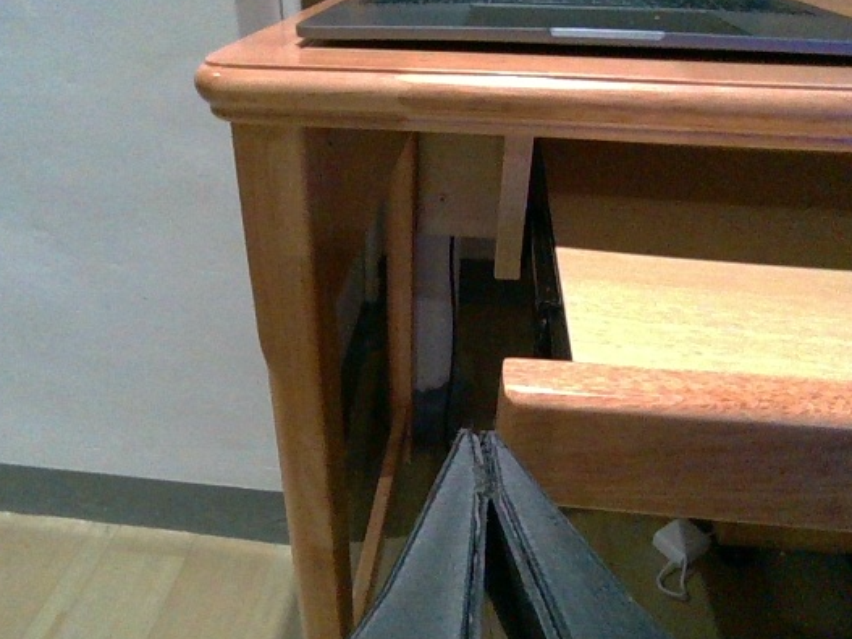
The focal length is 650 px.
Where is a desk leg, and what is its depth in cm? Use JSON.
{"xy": [278, 165], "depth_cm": 32.2}
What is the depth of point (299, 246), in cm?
34.8
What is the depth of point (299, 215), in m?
0.338
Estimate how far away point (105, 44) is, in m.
0.591
